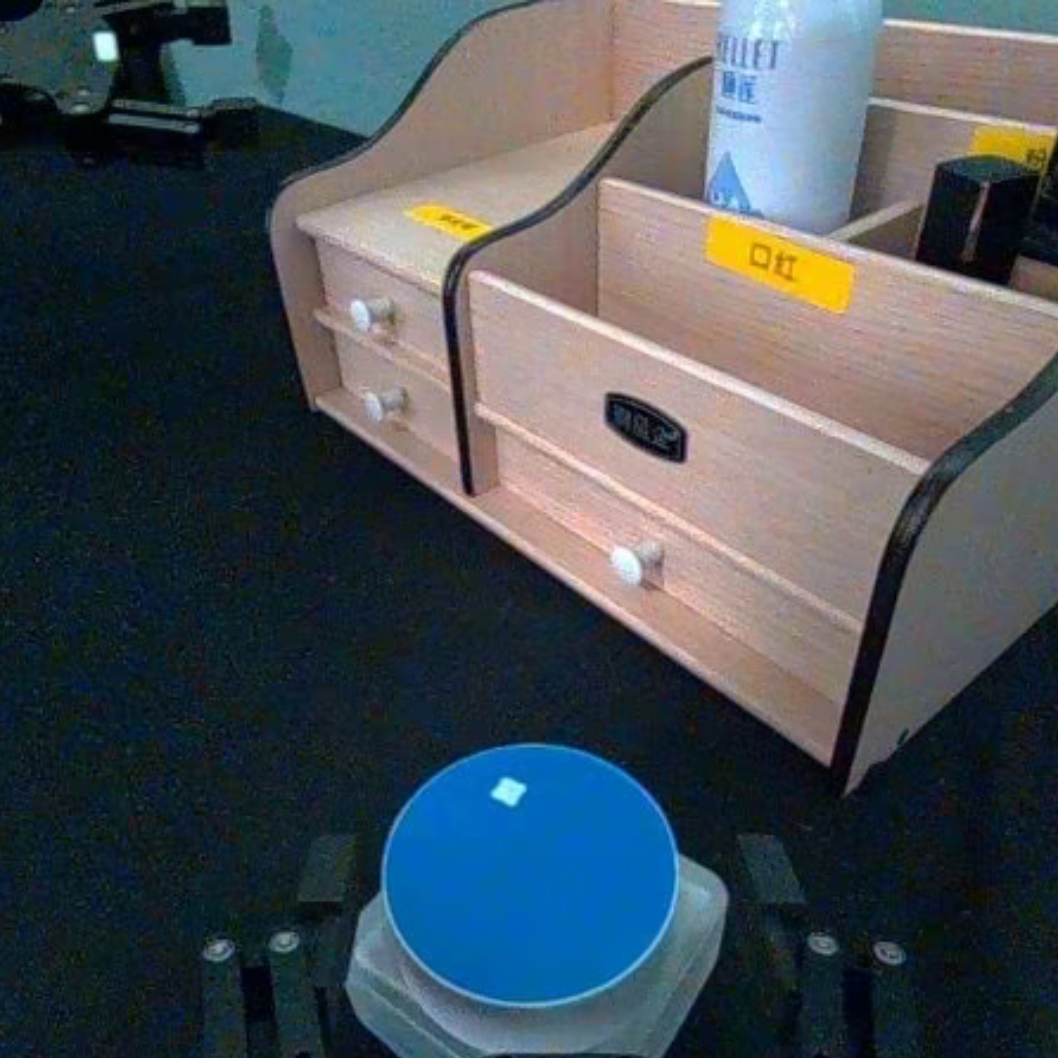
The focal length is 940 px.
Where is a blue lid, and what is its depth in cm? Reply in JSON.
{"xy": [532, 855], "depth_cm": 16.8}
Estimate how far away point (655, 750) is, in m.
0.255
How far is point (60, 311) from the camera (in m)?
0.516
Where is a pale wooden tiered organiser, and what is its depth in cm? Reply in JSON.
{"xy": [926, 473], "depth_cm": 18.6}
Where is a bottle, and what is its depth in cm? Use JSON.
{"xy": [795, 60], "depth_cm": 24.6}
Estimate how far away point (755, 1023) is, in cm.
20.1
